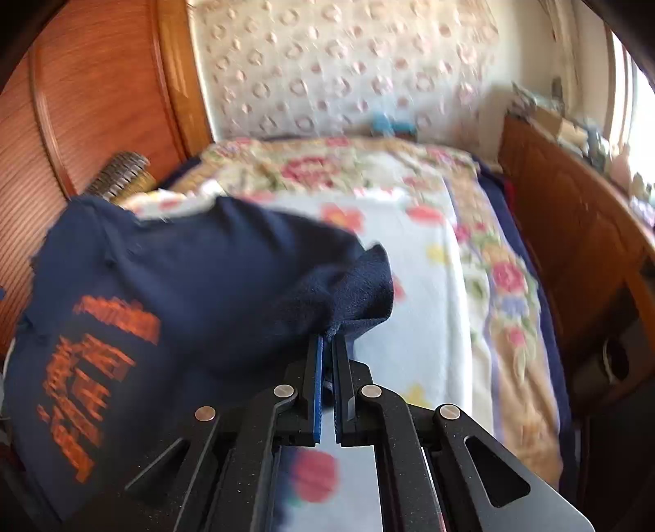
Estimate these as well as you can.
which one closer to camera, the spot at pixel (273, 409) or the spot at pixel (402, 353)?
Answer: spot at pixel (273, 409)
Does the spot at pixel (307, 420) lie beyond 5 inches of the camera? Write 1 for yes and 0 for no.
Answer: 0
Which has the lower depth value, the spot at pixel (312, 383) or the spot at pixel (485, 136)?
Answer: spot at pixel (312, 383)
